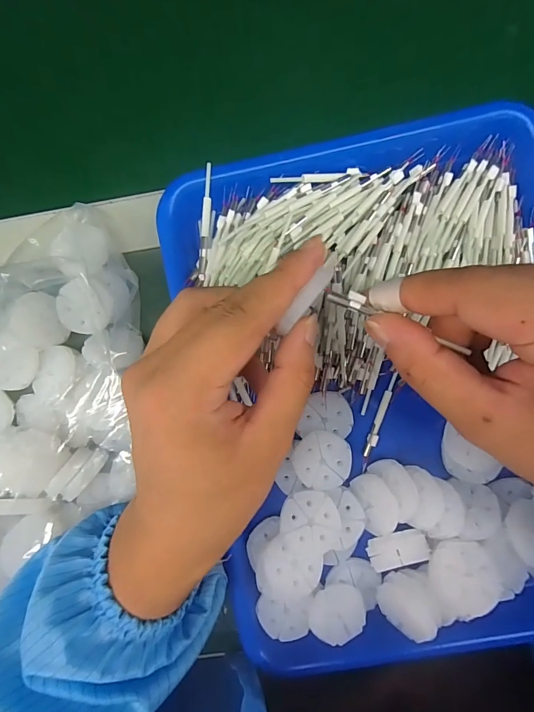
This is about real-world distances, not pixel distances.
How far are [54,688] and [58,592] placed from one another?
0.040 m

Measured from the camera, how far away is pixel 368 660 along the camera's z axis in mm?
242

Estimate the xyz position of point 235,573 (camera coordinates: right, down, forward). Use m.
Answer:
(-0.020, 0.142, 0.250)

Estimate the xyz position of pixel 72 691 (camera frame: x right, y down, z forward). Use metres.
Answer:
(-0.091, 0.157, 0.179)

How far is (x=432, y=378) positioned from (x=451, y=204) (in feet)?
0.478

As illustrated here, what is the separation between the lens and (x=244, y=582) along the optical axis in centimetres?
25.1

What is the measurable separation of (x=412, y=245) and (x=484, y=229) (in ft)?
0.151

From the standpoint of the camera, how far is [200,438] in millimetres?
149

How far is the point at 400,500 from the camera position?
237 mm

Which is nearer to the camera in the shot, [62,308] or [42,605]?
[42,605]

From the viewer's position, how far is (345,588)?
0.252 metres

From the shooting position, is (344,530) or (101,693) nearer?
(101,693)

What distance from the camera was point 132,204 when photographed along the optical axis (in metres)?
0.277

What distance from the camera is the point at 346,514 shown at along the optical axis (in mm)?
251

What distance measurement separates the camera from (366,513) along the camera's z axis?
0.817 feet

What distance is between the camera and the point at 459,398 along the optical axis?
0.150 metres

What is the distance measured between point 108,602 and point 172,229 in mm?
210

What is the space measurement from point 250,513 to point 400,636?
0.156m

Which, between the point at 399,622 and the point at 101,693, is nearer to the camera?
the point at 101,693

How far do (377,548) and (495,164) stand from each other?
0.252 meters

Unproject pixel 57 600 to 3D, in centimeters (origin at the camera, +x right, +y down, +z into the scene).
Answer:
(-10.3, 12.0, 18.8)
